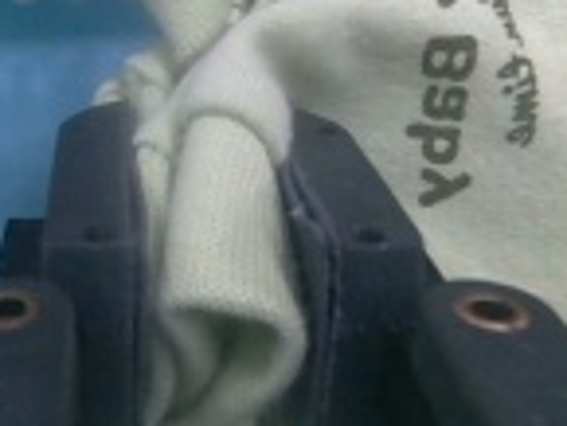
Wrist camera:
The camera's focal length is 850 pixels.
In camera coordinates, the garment at (561, 146) has a depth of 4.6 inches.
In camera coordinates, the spot at (154, 127) has a depth of 3.9 inches.
In camera coordinates, the spot at (357, 68) has a depth of 4.3 inches.
In camera coordinates, the spot at (545, 87) has a depth of 4.5 inches.
